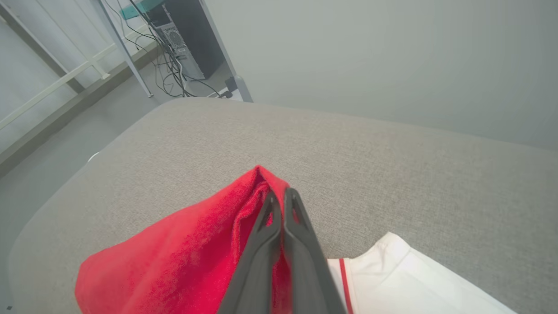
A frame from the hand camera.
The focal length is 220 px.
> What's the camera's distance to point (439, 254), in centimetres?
17.9 cm
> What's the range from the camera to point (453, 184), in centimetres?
21.6 cm
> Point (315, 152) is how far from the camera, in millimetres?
293 mm
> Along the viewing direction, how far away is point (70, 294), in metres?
0.273 m
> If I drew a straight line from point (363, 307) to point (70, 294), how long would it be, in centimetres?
35.9 cm
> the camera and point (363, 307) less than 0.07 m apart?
no
